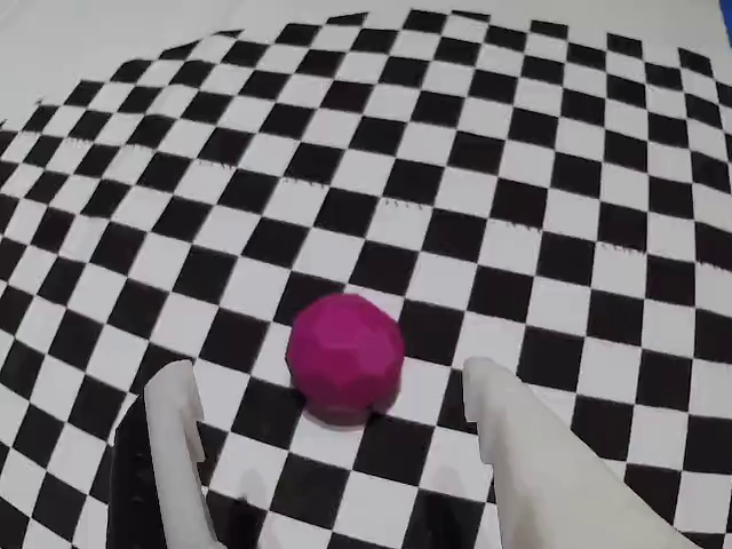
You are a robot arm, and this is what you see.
Which is the closer of the two, pixel (367,343) or pixel (53,268)?
Answer: Pixel (367,343), it seems.
In this picture, how far from the camera is pixel (261,142)? Report lengths in cm.
Answer: Roughly 24.6 centimeters.
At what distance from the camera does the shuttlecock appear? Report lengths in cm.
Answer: I can't tell, because I don't see any shuttlecock.
